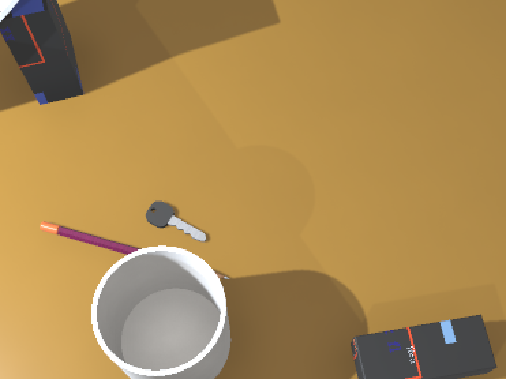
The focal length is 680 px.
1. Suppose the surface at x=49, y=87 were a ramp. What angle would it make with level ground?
approx. 90°
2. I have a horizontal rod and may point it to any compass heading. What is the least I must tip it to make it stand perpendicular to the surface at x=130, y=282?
approx. 0°
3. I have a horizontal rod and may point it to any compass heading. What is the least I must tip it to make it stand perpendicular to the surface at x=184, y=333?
approx. 90°
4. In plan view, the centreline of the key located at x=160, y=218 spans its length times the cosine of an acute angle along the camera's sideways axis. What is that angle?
approx. 31°
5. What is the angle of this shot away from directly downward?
approx. 26°
